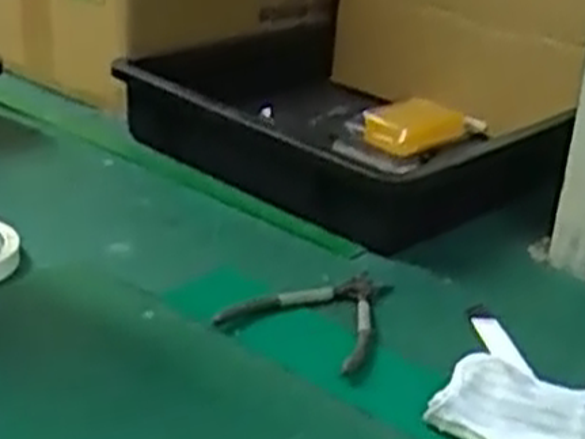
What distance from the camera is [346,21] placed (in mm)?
1195

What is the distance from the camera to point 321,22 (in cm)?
118.8

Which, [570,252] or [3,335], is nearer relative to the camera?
[3,335]

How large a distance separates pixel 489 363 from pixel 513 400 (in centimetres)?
2.9

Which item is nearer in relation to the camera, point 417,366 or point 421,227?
point 417,366

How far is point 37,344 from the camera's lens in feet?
2.236

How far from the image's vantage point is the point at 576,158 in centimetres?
82.4

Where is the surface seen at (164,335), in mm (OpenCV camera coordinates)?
(-87, 79, 701)

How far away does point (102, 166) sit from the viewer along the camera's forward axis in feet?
3.087

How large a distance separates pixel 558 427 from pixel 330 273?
24.4cm

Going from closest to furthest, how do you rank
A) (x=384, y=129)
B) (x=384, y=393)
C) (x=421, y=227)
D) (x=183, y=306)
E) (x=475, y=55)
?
(x=384, y=393), (x=183, y=306), (x=421, y=227), (x=384, y=129), (x=475, y=55)

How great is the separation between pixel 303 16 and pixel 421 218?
388 millimetres

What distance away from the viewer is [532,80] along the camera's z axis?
46.50 inches

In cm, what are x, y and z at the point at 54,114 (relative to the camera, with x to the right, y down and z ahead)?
(-24.3, -10.7, 106.4)

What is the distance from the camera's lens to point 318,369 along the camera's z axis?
0.677 m

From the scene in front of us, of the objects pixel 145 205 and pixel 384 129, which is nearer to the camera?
pixel 145 205

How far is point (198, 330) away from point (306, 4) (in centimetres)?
56.6

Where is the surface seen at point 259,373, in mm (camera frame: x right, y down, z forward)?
(-21, 101, 677)

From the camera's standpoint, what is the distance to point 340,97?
1.175 metres

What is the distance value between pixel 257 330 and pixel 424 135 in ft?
1.302

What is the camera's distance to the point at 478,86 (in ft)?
3.929

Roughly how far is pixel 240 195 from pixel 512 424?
1.214 ft

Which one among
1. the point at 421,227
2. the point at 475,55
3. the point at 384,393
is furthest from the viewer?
the point at 475,55
